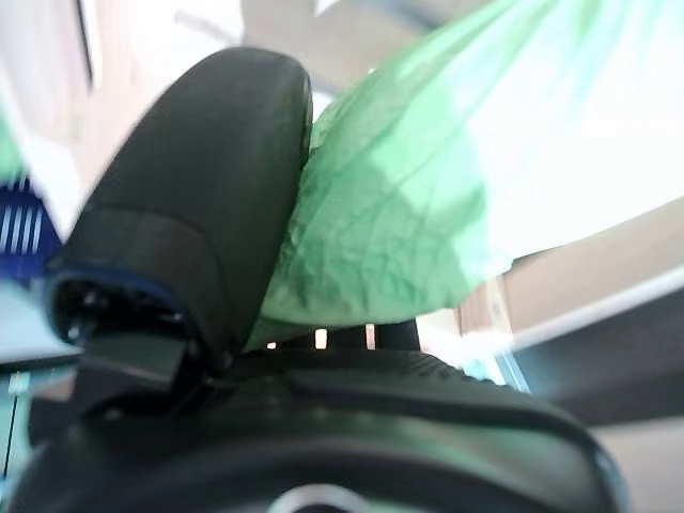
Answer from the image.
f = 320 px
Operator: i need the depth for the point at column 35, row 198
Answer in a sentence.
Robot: The distance from the camera to the point at column 35, row 198 is 56.3 cm.
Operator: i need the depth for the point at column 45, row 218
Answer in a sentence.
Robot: The distance from the camera to the point at column 45, row 218 is 56.2 cm.
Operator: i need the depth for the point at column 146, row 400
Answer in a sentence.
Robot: The distance from the camera to the point at column 146, row 400 is 5.1 cm.
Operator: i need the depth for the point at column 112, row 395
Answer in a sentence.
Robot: The distance from the camera to the point at column 112, row 395 is 5.1 cm.
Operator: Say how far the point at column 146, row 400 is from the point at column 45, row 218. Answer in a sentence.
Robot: In the real scene, the point at column 146, row 400 and the point at column 45, row 218 are separated by 67.7 cm, point to point.
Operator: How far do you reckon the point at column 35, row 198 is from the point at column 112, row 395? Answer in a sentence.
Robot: As the crow flies, the point at column 35, row 198 to the point at column 112, row 395 is 69.2 cm.
